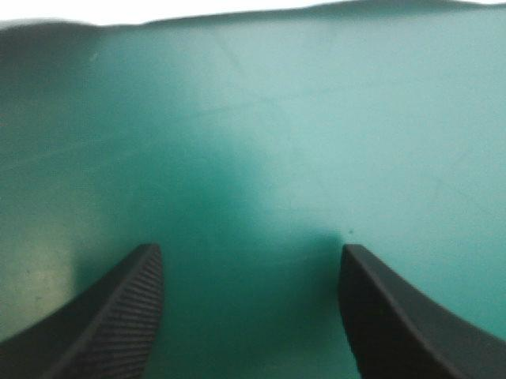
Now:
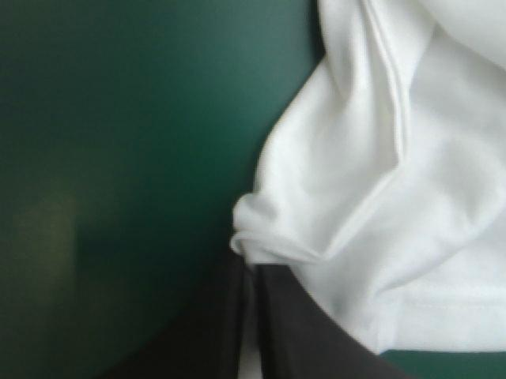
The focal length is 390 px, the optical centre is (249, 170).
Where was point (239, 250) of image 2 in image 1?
on the gripper
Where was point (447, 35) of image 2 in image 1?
out of view
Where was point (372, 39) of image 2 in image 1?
out of view
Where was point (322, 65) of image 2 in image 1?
out of view
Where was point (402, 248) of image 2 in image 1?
out of view
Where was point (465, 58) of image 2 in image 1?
out of view
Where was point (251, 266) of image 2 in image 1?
on the gripper
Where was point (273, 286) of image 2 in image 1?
on the gripper
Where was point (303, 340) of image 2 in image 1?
on the gripper
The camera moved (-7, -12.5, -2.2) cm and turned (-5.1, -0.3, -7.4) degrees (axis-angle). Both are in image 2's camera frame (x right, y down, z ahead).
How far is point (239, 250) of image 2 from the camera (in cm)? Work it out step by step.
Match in image 1: it moves with the camera, so can't triangulate
Estimated depth ≈ 11.0 cm
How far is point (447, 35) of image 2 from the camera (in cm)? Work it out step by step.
Match in image 1: out of view, so can't triangulate
Estimated depth ≈ 11.5 cm
